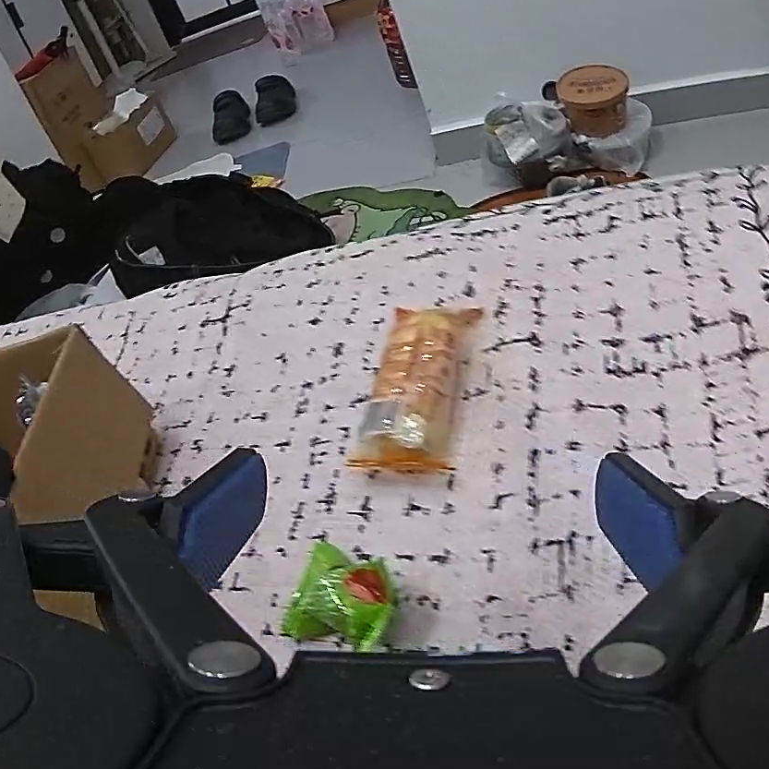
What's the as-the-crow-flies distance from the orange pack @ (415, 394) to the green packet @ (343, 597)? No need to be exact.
0.10 meters
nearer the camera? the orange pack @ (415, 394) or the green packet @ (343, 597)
the green packet
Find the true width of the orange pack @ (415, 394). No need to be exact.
0.04 meters
